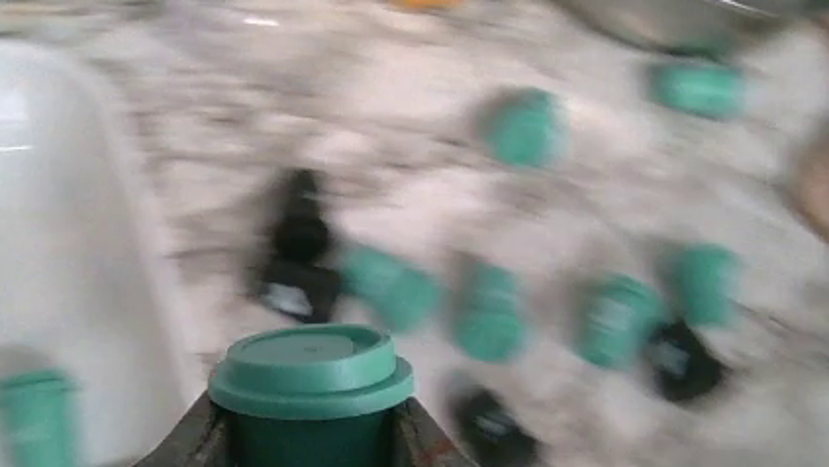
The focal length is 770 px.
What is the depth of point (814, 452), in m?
0.424
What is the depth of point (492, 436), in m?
0.350
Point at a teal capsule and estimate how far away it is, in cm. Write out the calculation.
Pixel: (708, 89)
Edges: (697, 61), (697, 114)
Size in pixels = 114 - 61 = 53 px
True size ≈ 3.3 cm
Depth = focal length × true size / size in pixels = 770 × 3.3 / 53 = 47.9 cm
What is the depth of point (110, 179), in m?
0.340
